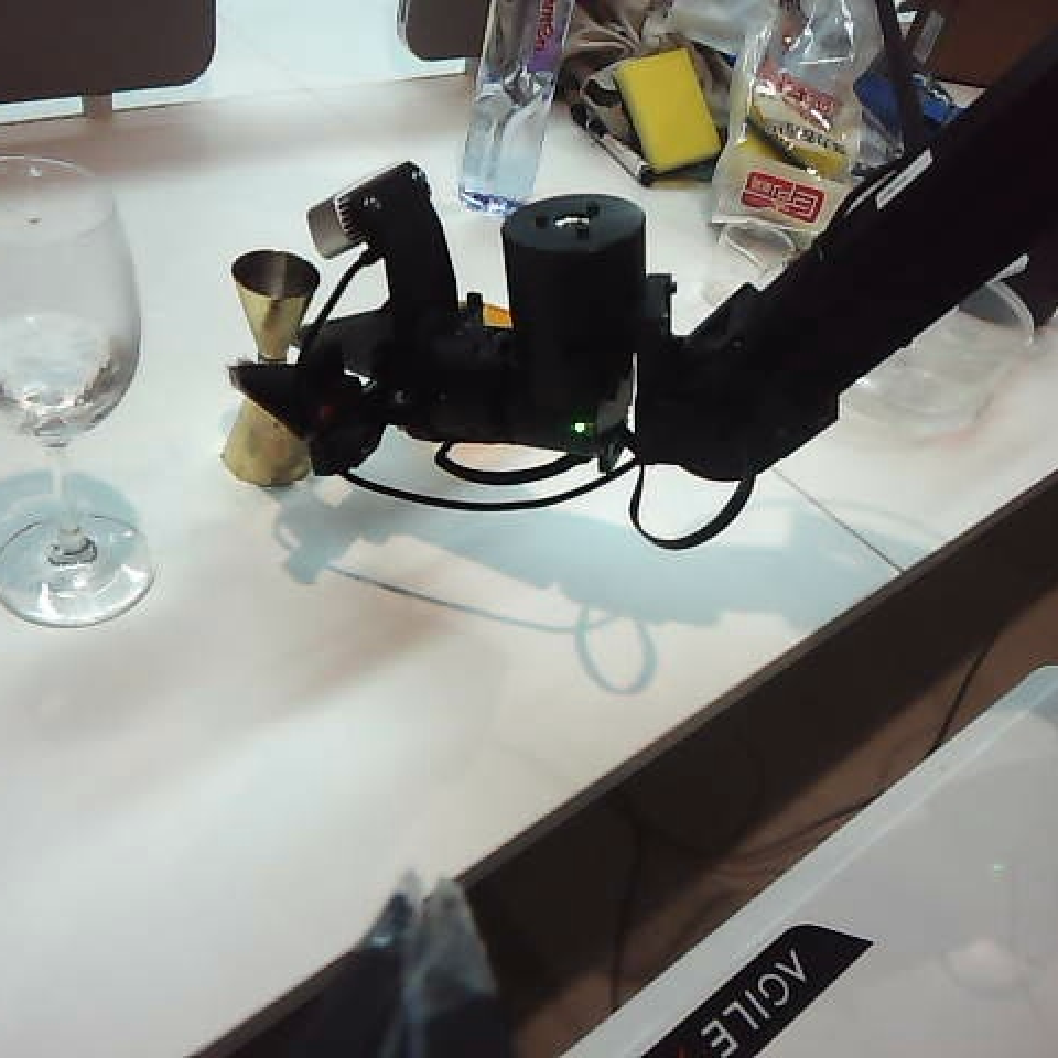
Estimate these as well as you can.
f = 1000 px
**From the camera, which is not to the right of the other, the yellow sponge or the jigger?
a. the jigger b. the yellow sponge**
a

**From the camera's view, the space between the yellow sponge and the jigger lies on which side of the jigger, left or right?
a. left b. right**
b

